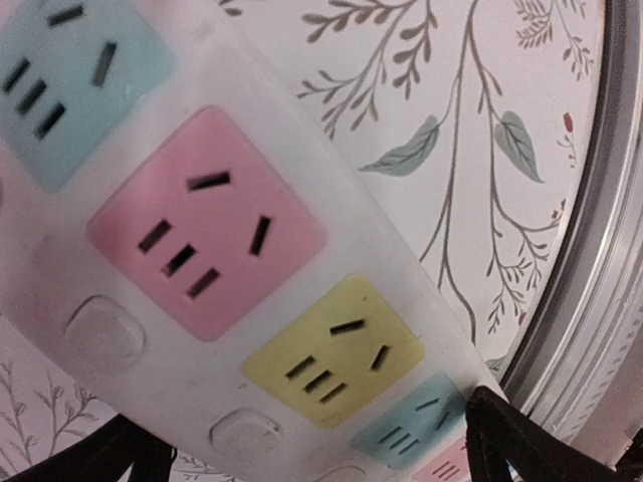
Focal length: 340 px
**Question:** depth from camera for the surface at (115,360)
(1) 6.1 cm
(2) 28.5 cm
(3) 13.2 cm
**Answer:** (1) 6.1 cm

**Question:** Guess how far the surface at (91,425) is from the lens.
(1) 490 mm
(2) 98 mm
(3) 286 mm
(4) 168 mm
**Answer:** (2) 98 mm

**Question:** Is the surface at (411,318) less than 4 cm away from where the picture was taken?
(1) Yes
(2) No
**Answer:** (2) No

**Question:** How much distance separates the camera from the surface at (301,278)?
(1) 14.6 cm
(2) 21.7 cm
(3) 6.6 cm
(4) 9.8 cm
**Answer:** (3) 6.6 cm

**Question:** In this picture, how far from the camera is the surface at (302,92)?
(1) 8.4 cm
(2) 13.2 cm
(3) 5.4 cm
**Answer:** (1) 8.4 cm

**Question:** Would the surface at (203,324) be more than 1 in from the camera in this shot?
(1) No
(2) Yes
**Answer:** (2) Yes

